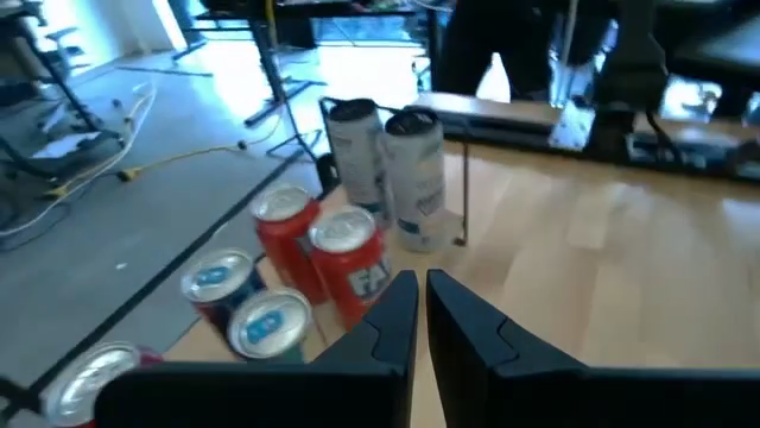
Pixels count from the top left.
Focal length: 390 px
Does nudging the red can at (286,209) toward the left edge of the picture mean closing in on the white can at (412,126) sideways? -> No.
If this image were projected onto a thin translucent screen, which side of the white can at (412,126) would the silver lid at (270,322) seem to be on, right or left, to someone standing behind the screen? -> Right.
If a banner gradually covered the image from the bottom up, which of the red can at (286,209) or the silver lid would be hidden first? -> The silver lid.
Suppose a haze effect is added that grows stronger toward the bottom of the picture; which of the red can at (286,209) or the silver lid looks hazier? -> The silver lid.
